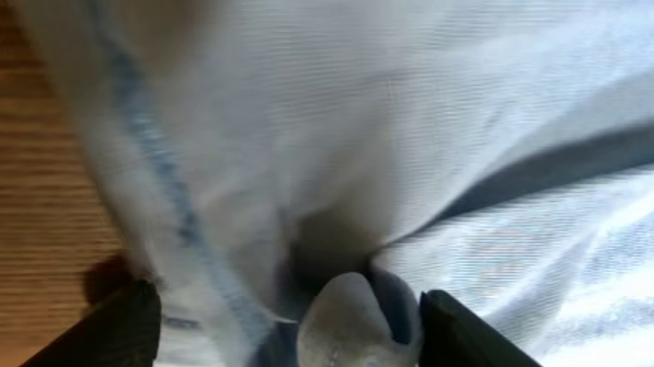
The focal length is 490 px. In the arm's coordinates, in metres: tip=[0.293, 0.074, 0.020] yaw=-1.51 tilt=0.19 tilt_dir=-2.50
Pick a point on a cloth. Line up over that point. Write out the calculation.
Cloth: at (419, 74)
Where the gripper would land: (277, 209)
Error right in the image ≈ 0.030 m
Error up in the image ≈ 0.034 m
Image right, in the arm's axes = (cos(yaw), sin(yaw)) = (cos(-1.51), sin(-1.51)) = (0.061, -0.998)
Image up, in the arm's axes = (-sin(yaw), cos(yaw)) = (0.998, 0.061)
Move = error right · image right + error up · image up = 0.030 · (0.061, -0.998) + 0.034 · (0.998, 0.061) = (0.036, -0.028) m
Target = tip + move = (0.293, 0.074) + (0.036, -0.028) = (0.329, 0.046) m
Length of the move = √(0.036² + (-0.028)²) = 0.046 m
Lined up before the move (within 0.02 m)? 0.046 ≥ 0.02, so no
